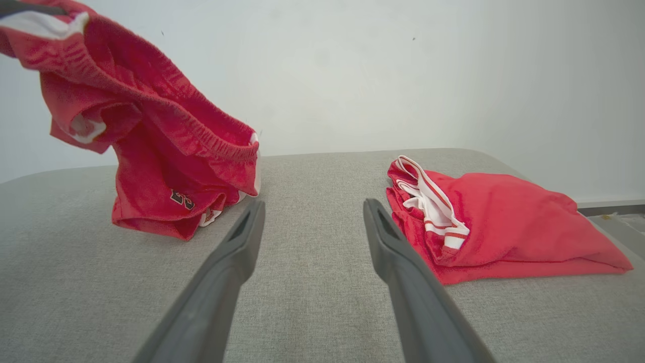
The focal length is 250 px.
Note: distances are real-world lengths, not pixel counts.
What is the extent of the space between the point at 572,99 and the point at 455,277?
2.421ft

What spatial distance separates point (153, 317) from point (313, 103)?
1.726 feet

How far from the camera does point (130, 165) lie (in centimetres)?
22.4

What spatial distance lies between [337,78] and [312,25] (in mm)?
123

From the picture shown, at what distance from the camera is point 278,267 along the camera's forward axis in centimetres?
23.5

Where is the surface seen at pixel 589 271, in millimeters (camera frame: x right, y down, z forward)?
(252, 86, 219)

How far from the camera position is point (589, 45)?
55.7 centimetres

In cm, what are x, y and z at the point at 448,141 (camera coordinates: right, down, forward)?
(34.3, -10.5, 66.8)

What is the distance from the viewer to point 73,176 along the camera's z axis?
44.3 cm

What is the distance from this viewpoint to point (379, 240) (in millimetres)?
85

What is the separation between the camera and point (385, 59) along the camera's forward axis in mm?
569

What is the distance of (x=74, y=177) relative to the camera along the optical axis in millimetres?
437

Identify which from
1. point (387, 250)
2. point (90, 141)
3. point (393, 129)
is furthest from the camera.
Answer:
point (393, 129)

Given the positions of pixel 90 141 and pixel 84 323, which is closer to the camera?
pixel 90 141

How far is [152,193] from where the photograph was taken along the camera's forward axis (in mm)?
234

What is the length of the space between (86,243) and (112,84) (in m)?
0.218

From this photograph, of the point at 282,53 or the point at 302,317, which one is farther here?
the point at 282,53
